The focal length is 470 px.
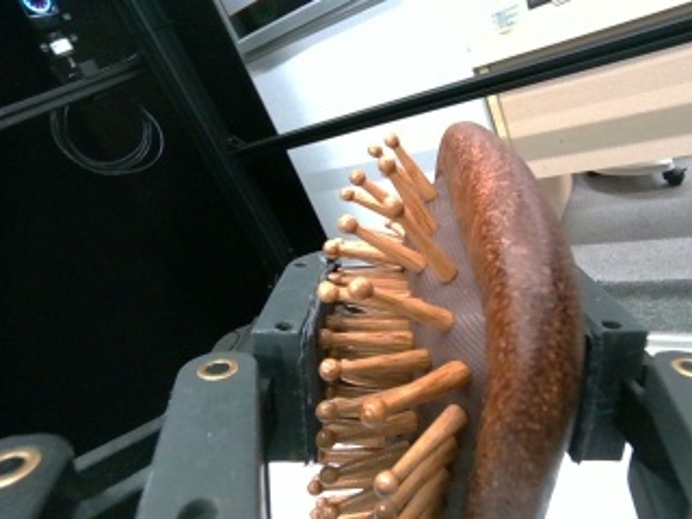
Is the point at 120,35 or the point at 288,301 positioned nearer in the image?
the point at 288,301

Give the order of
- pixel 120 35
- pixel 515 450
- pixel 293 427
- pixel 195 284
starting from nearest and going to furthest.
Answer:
pixel 515 450 < pixel 293 427 < pixel 120 35 < pixel 195 284

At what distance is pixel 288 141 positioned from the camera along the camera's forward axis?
1268 millimetres

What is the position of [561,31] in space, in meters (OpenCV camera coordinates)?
(0.467, -0.496, 0.975)

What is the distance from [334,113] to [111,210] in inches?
27.27

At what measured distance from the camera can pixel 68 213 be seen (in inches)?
49.49

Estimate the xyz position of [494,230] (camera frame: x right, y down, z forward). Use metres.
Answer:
(0.024, -0.005, 0.073)

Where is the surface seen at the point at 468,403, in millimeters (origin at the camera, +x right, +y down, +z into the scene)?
(21, 25, 79)

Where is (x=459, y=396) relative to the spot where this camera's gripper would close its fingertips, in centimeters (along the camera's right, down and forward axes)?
(0.1, 1.8, -3.0)

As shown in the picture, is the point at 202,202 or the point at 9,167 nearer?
the point at 9,167

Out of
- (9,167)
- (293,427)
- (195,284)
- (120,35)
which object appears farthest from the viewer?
(195,284)

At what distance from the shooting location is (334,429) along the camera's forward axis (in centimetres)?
8.9

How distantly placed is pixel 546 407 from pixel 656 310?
4.277 feet

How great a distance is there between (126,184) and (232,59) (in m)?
0.451

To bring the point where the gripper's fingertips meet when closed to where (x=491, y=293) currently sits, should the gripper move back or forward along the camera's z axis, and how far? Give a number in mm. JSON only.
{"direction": "back", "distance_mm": 42}

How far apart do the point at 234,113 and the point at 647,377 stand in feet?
4.645

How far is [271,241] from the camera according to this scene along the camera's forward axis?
1509mm

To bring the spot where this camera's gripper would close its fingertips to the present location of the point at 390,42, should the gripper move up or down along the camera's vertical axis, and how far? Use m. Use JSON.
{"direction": "up", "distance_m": 0.586}

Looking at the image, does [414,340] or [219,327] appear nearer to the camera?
[414,340]

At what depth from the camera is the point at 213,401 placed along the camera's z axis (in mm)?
69

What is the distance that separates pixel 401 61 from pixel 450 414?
1.309 m

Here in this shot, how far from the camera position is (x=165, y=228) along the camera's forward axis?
1.416 metres

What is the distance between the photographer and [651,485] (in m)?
0.070

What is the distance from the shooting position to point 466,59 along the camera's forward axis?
3.832 feet

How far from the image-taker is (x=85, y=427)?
4.180 feet

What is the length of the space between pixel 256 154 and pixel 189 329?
56.5 centimetres

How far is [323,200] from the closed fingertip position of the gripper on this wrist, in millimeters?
1663
